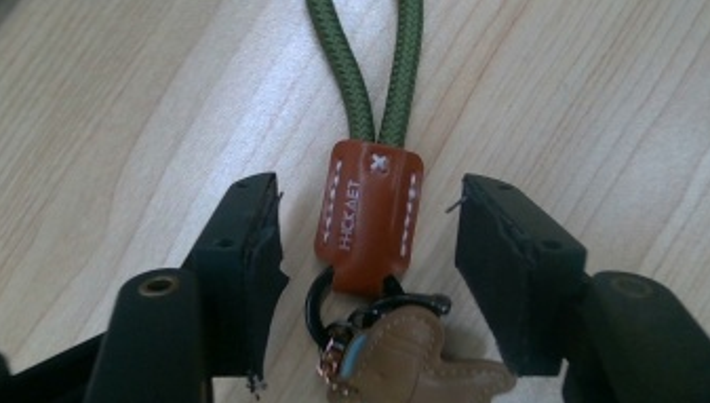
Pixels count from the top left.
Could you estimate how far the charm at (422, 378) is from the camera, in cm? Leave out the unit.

11.8

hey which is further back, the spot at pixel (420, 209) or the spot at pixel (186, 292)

spot at pixel (420, 209)

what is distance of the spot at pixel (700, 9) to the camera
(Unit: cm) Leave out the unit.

13.6

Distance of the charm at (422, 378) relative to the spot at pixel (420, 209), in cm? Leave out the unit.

4.6

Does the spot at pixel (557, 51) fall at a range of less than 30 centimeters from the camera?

yes

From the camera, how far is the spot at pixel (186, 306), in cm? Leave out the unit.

6.8

